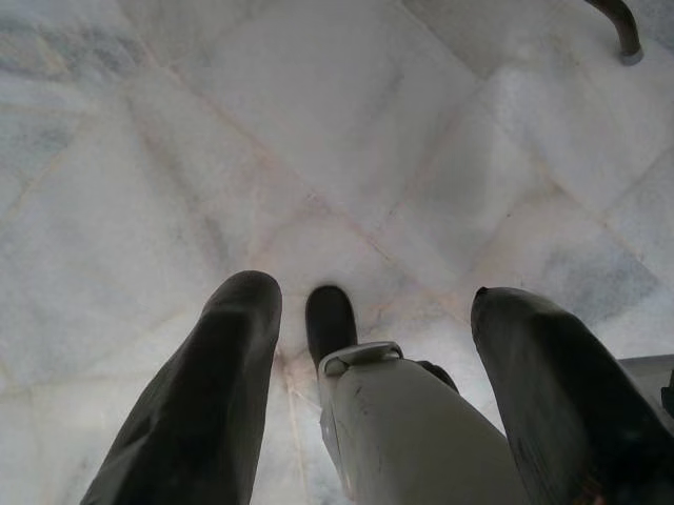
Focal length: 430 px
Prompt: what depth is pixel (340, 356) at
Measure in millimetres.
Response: 349 mm

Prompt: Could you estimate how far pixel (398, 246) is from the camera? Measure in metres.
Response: 0.625 m

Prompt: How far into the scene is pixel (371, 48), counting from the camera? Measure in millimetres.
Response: 600 mm

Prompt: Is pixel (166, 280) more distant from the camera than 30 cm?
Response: yes

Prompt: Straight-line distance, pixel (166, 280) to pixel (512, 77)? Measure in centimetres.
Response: 57.8 cm

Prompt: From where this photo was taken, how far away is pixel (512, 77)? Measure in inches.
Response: 24.0 in

